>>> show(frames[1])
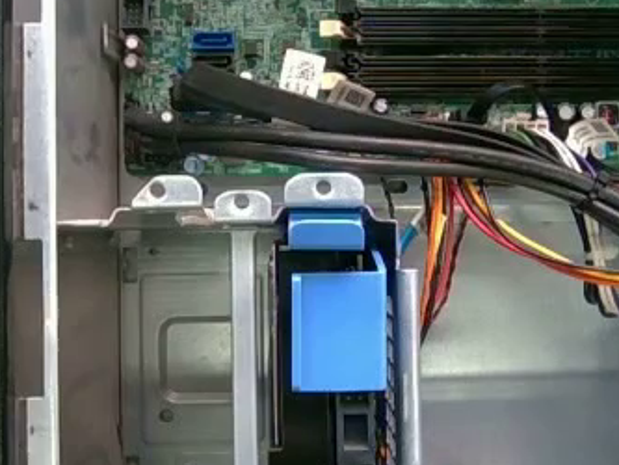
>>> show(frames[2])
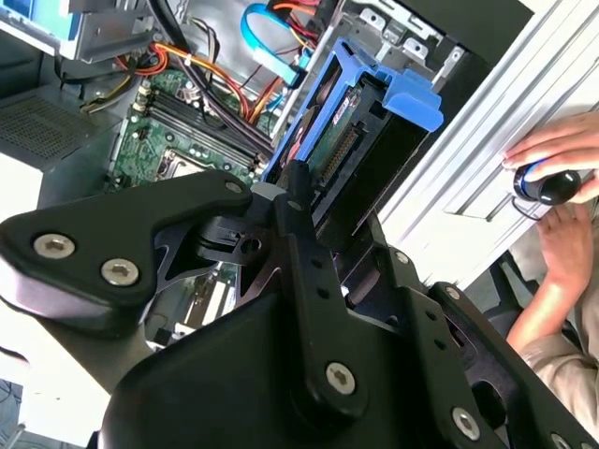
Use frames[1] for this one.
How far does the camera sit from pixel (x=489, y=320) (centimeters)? 31.9 centimetres
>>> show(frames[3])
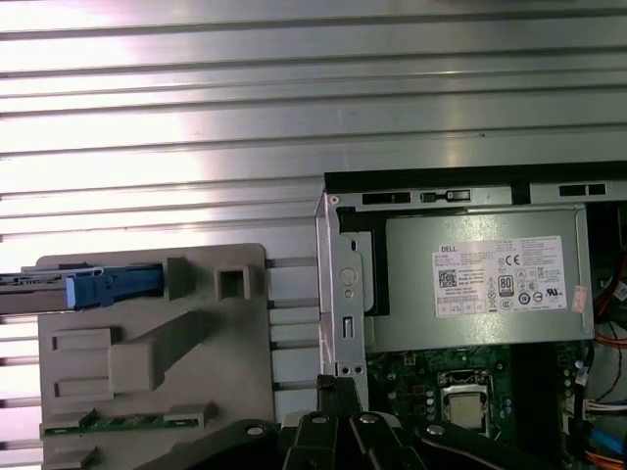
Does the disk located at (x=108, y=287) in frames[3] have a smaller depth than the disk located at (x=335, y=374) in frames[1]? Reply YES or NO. NO
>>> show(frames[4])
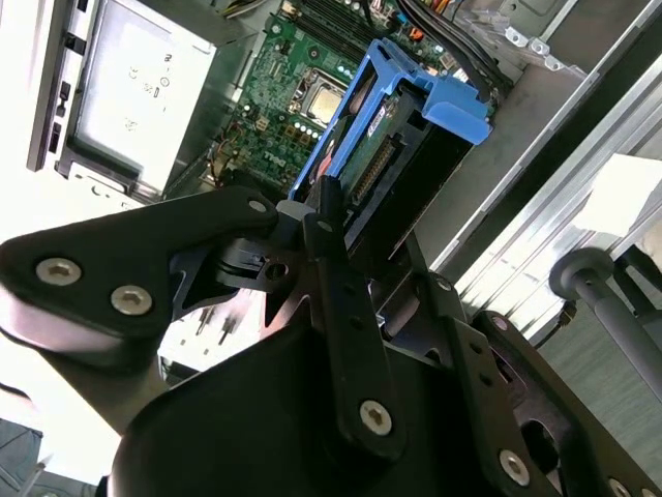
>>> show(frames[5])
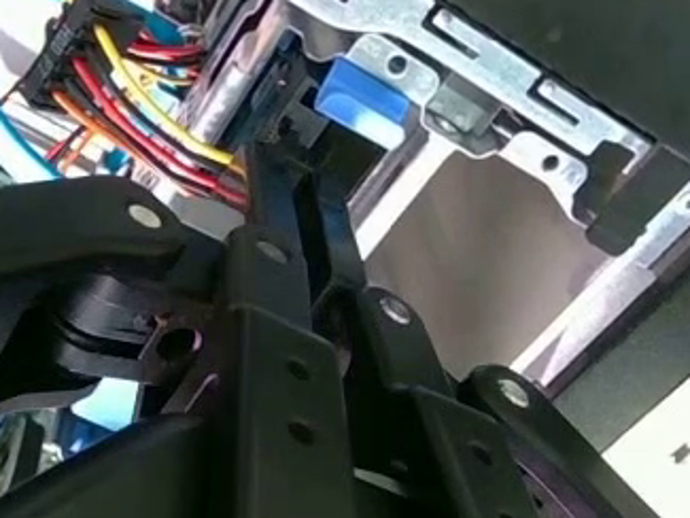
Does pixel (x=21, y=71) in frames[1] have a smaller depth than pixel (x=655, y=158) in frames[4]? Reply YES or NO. YES
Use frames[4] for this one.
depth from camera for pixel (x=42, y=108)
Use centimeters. 29.8 centimetres
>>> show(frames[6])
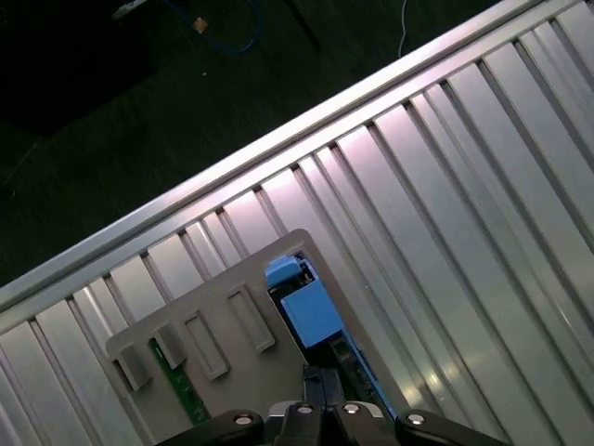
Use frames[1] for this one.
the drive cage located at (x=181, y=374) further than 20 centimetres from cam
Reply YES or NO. YES
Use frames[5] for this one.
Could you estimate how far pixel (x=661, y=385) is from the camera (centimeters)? 17.5 centimetres
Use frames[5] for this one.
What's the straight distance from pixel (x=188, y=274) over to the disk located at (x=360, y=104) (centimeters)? 5.2 centimetres
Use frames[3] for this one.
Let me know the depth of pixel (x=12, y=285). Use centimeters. 22.1 centimetres
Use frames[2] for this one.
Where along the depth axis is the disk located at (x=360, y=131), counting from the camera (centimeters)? 12.5 centimetres
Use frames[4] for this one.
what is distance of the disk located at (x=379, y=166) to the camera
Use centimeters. 13.0 centimetres
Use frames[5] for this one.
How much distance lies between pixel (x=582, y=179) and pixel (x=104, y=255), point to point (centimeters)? 9.9 centimetres
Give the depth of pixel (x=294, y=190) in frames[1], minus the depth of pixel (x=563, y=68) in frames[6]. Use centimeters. -17.6 centimetres
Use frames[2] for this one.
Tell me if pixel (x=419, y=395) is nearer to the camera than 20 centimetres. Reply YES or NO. YES
